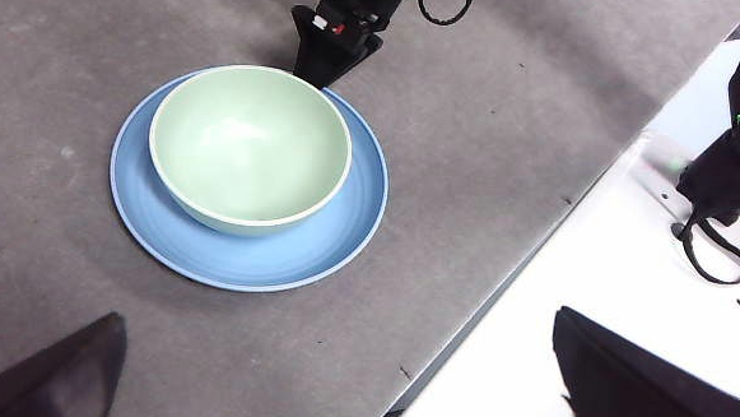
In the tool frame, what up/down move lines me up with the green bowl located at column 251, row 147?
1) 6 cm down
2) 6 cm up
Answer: 1
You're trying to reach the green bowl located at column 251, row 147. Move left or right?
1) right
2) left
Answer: 2
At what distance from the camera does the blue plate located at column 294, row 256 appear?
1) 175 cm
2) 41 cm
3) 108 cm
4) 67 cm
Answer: 2
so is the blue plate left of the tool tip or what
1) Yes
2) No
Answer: 1
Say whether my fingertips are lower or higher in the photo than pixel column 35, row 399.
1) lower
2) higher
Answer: 2
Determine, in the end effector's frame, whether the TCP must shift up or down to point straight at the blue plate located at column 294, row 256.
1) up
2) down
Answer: 2
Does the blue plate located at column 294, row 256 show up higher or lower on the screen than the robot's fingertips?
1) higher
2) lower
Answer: 1
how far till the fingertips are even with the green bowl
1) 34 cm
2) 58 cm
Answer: 1
